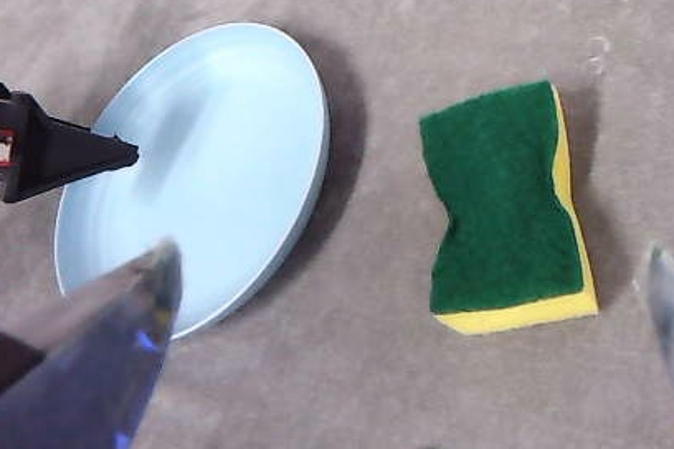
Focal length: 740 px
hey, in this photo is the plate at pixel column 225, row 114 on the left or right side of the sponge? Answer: Left
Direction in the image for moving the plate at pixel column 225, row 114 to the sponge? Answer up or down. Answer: Down
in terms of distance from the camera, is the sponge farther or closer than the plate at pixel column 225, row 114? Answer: Closer
